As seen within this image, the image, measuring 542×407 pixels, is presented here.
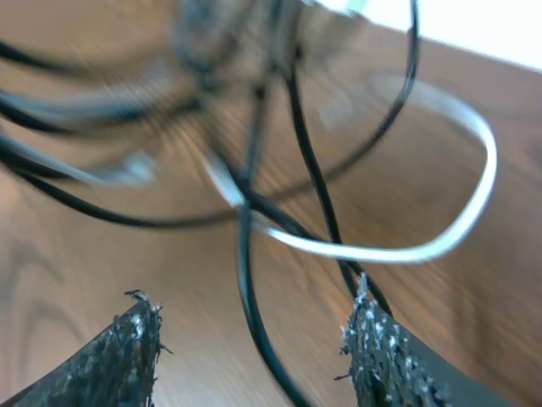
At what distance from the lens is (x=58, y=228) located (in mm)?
427

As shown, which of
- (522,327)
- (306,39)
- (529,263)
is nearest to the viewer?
(522,327)

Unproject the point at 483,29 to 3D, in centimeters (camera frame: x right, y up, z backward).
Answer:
(23.7, 19.4, -42.2)

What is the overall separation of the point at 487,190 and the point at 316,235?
0.507 ft

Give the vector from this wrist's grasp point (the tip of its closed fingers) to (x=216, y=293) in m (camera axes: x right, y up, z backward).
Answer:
(-0.043, -0.048, -0.238)

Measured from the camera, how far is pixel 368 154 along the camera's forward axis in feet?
1.282

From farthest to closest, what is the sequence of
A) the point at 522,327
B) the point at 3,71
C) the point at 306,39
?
the point at 3,71
the point at 306,39
the point at 522,327

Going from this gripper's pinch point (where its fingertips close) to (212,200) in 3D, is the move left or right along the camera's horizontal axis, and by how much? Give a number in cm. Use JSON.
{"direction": "left", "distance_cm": 5.7}

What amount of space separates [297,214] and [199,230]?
0.339 feet

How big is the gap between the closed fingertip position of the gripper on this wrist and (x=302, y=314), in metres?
0.219

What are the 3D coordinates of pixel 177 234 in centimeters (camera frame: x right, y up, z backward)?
(-9.9, -3.3, -38.2)

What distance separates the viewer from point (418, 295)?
29.4 cm

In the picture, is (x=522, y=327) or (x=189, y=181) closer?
(x=522, y=327)

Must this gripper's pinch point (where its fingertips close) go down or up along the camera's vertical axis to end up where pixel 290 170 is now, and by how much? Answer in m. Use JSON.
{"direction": "up", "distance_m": 0.070}

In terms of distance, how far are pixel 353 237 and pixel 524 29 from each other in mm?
285

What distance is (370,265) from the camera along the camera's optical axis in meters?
0.317

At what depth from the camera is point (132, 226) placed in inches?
15.83

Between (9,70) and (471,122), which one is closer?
(471,122)

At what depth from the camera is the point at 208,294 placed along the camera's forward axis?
1.093 feet

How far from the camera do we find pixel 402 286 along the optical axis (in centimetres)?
30.1

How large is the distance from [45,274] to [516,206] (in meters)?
0.468

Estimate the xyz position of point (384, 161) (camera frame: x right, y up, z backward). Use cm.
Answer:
(11.4, 4.3, -38.0)

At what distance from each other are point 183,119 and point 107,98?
175mm

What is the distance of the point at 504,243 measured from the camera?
0.305 meters

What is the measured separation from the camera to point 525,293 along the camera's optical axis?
280 mm

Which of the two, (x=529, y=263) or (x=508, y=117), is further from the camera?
(x=508, y=117)

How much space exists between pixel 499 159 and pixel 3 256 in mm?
550
